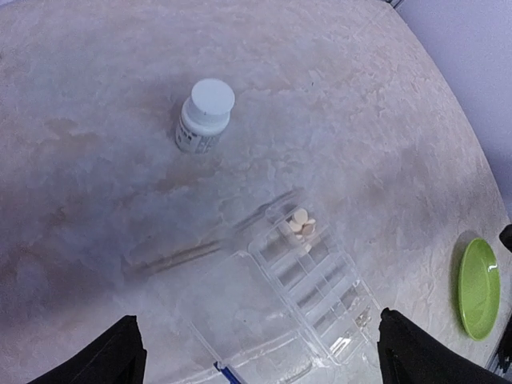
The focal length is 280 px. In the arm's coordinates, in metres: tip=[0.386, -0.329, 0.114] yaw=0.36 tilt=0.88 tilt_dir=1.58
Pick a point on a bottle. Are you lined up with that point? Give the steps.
Bottle: pixel (205, 114)
Spot straight below the gripper: (204, 314)
Error right in the image ≈ -0.016 m
Error up in the image ≈ 0.118 m
Image right, in the arm's axes = (cos(yaw), sin(yaw)) = (cos(0.36), sin(0.36)) = (0.936, 0.352)
Image up, in the arm's axes = (-sin(yaw), cos(yaw)) = (-0.352, 0.936)
Move = error right · image right + error up · image up = -0.016 · (0.936, 0.352) + 0.118 · (-0.352, 0.936) = (-0.057, 0.105) m
Target = tip + move = (0.386, -0.329) + (-0.057, 0.105) = (0.329, -0.224) m
Distance to move = √((-0.057)² + 0.105²) = 0.119 m
Lined up (within 0.02 m)? 0.119 ≥ 0.02, so no
